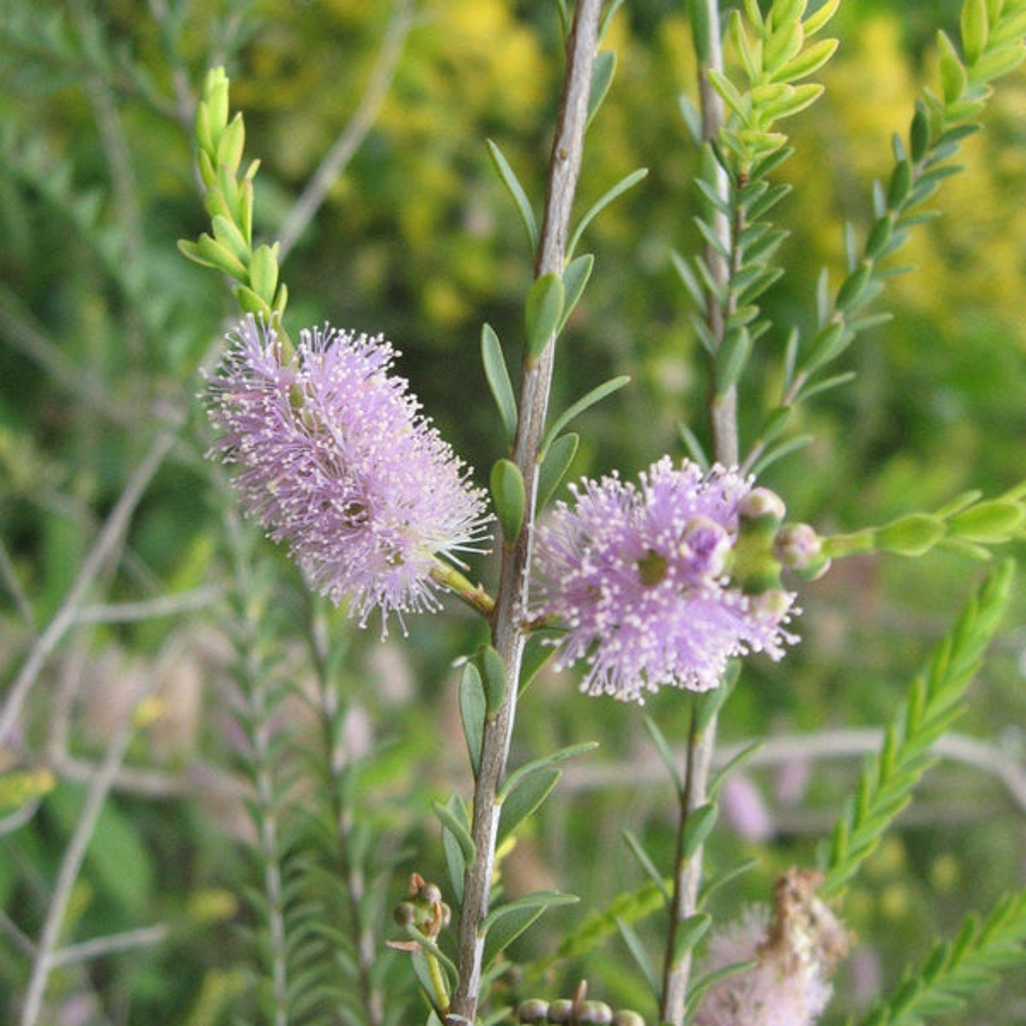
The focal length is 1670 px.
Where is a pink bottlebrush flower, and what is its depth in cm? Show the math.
Pixel: (341, 467)
Edge pixels: (238, 327), (436, 604)
Size in the image = √((436 − 238)² + (604 − 327)²) = 340 px
Actual size ≈ 3.6 cm
Depth = focal length × actual size ÷ size in the image = 1670 × 3.6 ÷ 340 = 17.7 cm
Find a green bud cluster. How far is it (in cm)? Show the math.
Pixel: (231, 207)
Edge pixels: (207, 72), (257, 315)
Size in the image = √((257 − 207)² + (315 − 72)²) = 248 px
Actual size ≈ 2.5 cm
Depth = focal length × actual size ÷ size in the image = 1670 × 2.5 ÷ 248 = 16.8 cm
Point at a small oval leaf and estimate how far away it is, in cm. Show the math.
Pixel: (498, 380)
Edge pixels: (484, 325), (512, 442)
Size in the image = √((512 − 484)² + (442 − 325)²) = 120 px
Actual size ≈ 1.2 cm
Depth = focal length × actual size ÷ size in the image = 1670 × 1.2 ÷ 120 = 16.7 cm
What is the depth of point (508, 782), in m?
0.170
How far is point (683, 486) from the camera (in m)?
0.171
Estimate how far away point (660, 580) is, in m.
0.165
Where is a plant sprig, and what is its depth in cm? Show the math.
Pixel: (913, 732)
Edge pixels: (825, 896), (1009, 561)
Size in the image = √((1009 − 825)² + (896 − 561)²) = 382 px
Actual size ≈ 5.3 cm
Depth = focal length × actual size ÷ size in the image = 1670 × 5.3 ÷ 382 = 23.2 cm
